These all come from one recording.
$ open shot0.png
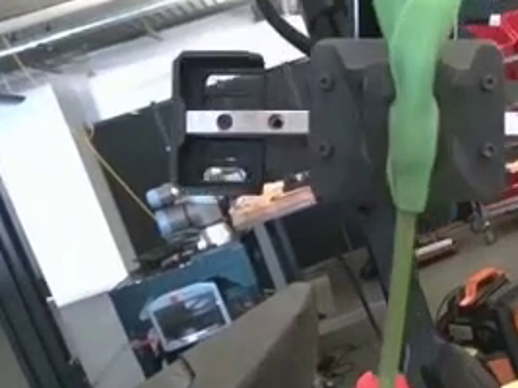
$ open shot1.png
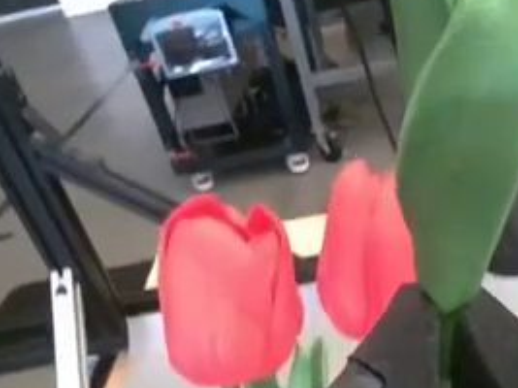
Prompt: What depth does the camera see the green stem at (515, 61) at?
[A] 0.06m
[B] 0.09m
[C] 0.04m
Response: B

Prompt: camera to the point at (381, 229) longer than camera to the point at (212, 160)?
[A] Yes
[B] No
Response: B

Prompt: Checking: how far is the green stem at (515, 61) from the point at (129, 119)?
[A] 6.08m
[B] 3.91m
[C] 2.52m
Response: B

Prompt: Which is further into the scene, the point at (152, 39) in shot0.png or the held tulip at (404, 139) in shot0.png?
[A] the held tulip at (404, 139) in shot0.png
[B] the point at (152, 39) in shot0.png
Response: B

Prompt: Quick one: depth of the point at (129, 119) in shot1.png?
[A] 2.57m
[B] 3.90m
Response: B

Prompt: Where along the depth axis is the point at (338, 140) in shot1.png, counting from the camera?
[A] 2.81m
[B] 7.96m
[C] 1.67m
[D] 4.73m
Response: A

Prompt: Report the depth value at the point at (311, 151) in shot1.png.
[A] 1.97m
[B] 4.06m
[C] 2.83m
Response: C

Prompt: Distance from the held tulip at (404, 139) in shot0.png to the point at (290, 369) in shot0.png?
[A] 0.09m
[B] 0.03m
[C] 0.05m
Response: A

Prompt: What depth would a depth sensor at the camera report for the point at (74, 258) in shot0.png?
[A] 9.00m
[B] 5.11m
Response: B

